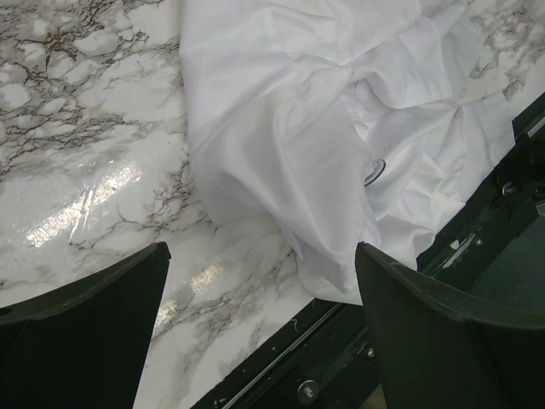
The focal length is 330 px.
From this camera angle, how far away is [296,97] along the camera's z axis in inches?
12.03

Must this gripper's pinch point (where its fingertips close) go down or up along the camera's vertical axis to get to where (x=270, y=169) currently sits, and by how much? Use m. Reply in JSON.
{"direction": "up", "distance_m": 0.050}

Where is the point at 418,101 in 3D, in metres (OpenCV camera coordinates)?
(0.177, -0.131, 0.408)

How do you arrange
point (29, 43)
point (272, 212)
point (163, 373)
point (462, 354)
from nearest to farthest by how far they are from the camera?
point (462, 354) < point (272, 212) < point (29, 43) < point (163, 373)

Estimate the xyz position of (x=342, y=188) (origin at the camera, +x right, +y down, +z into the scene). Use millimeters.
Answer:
(57, -17, 278)

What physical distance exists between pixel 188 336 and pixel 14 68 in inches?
12.32

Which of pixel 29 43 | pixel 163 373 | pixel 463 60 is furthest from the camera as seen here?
pixel 463 60

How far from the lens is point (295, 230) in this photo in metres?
0.259

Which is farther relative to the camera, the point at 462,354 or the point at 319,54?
the point at 319,54

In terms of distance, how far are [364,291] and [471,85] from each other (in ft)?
1.611

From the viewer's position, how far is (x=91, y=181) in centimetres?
32.8

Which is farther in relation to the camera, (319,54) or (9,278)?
(319,54)

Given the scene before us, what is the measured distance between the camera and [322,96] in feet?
1.062

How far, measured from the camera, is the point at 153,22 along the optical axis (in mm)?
343

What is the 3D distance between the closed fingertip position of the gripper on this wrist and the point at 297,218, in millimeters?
109

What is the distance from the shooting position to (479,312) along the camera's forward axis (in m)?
0.074

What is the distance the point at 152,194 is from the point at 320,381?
309mm

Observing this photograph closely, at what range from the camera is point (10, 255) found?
30.7cm

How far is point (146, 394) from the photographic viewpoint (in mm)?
353

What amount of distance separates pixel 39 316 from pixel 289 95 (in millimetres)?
273

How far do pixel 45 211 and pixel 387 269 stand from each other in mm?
330

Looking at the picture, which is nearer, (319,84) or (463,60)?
(319,84)

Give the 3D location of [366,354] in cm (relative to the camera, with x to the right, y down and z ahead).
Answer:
(12.3, 19.5, 44.4)

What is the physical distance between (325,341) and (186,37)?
38.8 cm

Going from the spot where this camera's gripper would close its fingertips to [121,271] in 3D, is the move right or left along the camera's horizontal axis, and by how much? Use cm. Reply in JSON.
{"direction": "left", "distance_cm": 4.3}

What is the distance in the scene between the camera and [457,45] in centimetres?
46.9

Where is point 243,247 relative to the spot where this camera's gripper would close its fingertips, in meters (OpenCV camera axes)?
(-0.030, 0.026, 0.235)
